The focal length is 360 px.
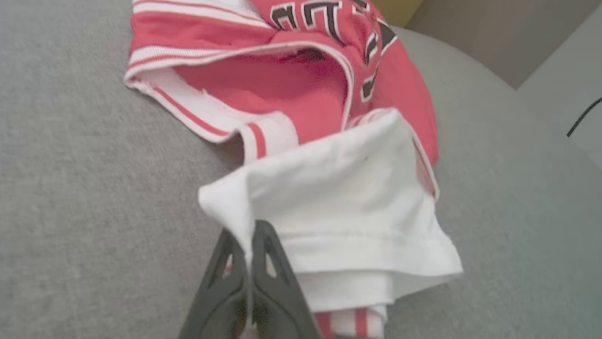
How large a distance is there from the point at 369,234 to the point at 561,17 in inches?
31.00

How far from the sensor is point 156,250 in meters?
0.12

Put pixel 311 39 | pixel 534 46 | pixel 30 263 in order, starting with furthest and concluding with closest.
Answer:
1. pixel 534 46
2. pixel 311 39
3. pixel 30 263

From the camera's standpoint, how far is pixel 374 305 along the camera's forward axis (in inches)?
4.59

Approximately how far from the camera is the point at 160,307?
10.9 cm

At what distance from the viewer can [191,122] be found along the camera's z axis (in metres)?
0.17

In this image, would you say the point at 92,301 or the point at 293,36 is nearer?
the point at 92,301

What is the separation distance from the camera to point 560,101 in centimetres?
82.7

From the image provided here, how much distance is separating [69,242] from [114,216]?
0.02m

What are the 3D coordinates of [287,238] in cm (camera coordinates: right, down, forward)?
(-0.4, 2.1, 11.1)

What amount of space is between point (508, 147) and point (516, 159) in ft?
0.05

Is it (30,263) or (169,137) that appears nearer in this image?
(30,263)

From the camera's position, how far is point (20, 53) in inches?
6.03

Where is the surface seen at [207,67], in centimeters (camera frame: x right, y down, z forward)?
(-4.8, -5.2, 18.5)

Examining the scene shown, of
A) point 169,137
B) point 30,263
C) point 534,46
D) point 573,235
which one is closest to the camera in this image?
point 30,263

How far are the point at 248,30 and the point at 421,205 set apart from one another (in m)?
0.14

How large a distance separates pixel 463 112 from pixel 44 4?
336 millimetres

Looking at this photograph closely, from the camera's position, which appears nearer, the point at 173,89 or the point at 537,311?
the point at 173,89

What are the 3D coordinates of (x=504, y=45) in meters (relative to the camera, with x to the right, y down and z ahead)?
(0.342, -0.210, 0.674)

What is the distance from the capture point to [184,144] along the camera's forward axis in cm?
16.0

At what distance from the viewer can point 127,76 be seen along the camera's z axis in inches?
6.50

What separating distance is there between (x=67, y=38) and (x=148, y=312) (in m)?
0.15

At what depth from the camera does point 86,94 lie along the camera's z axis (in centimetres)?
15.3
